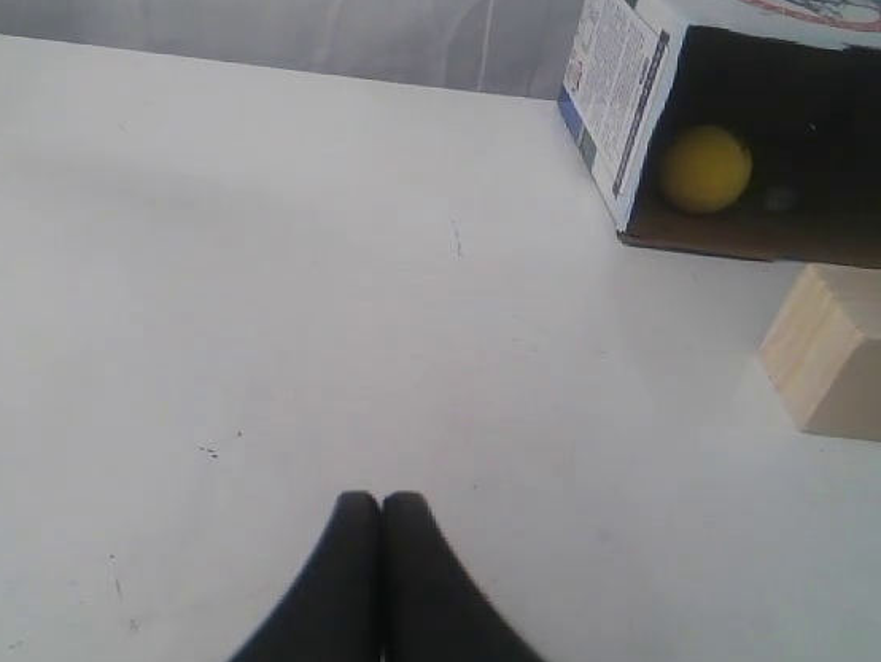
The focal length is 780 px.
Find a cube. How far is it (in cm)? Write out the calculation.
Location: (829, 352)
Opposite edges: (820, 266), (820, 435)
Size in pixels = 435 − 266 = 169 px
Physical size ≈ 8.0 cm
Depth = focal length × physical size / size in pixels = 780 × 8.0 / 169 = 36.9 cm
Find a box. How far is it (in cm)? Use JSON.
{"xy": [622, 89], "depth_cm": 50.0}
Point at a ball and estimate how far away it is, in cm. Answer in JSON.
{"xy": [705, 167], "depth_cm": 46.8}
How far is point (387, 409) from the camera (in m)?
0.352
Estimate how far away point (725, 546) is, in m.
0.313
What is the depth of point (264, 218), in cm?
47.5
